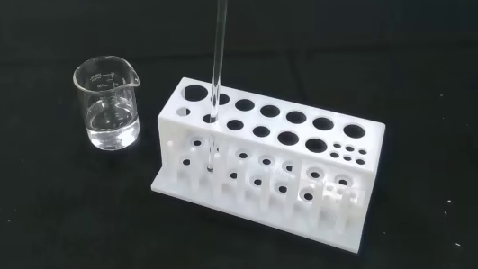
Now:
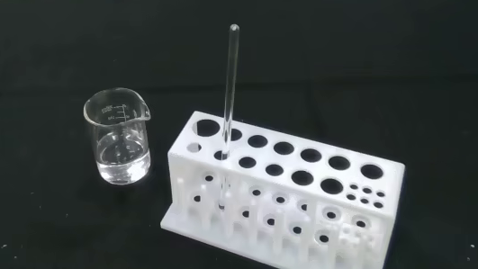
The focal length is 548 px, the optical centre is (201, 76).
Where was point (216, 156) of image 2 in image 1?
[205, 119]
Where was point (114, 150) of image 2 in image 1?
[104, 118]
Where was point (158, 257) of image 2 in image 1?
[149, 218]
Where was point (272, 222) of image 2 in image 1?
[259, 183]
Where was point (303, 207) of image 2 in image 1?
[288, 168]
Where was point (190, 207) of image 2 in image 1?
[179, 170]
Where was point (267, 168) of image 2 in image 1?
[254, 130]
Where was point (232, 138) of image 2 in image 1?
[220, 103]
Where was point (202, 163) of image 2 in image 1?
[192, 126]
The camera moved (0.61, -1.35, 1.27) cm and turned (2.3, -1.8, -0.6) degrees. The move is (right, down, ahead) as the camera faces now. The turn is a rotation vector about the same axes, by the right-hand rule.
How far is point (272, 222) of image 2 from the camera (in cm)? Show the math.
Same point in image 1: (259, 183)
Lens distortion: small
Corrected for the turn = (259, 183) rotated by (-2.3, 1.8, 0.6) degrees = (276, 207)
Parallax in y = 207 - 222 = -15 px
Pixels from centre = 207 - 76 = 131 px
Depth = (focal length × move down - pixels from centre × move ahead) / parallax = (548 × (-1.35) - 131 × 1.27) / (-15) = (-739.8 - 166.37) / (-15) = -906.17 / (-15) = 60.4 cm
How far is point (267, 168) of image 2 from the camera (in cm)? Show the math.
Same point in image 1: (254, 130)
Lens distortion: small
Corrected for the turn = (254, 130) rotated by (-2.3, 1.8, 0.6) degrees = (271, 153)
Parallax in y = 153 - 168 = -15 px
Pixels from centre = 153 - 76 = 77 px
Depth = (focal length × move down - pixels from centre × move ahead) / parallax = (548 × (-1.35) - 77 × 1.27) / (-15) = (-739.8 - 97.79) / (-15) = -837.59 / (-15) = 55.8 cm
